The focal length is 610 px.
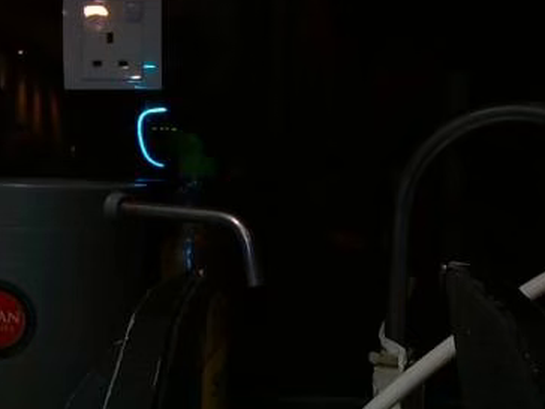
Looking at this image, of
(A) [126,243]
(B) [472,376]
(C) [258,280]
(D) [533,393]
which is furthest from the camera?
(A) [126,243]

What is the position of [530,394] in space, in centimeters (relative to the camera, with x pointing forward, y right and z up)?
(7.2, 3.1, -2.3)

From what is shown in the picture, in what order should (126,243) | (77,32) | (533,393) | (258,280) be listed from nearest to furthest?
(533,393) → (258,280) → (126,243) → (77,32)

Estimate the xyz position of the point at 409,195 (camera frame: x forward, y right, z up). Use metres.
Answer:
(0.454, 0.104, 0.007)

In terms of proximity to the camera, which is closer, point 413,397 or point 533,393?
point 533,393

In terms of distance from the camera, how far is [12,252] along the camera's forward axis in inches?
14.38

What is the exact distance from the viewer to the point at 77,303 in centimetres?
37.5

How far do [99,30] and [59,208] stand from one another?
19.9 cm

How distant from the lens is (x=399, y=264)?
458 mm

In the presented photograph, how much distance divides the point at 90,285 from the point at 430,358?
213 mm

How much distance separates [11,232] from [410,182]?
0.28 meters

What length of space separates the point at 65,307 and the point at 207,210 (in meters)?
0.11

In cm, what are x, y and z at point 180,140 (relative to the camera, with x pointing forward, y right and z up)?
(48.4, -7.3, 5.2)

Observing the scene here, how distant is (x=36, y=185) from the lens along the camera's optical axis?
36.5cm

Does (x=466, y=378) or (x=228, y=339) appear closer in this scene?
(x=466, y=378)

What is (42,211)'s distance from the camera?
365 mm

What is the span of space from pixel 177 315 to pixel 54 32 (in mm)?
476

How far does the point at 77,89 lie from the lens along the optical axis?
1.655 feet

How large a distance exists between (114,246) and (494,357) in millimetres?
332

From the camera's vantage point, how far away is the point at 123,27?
500 millimetres

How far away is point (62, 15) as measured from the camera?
0.50m

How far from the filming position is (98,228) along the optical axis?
1.242 feet
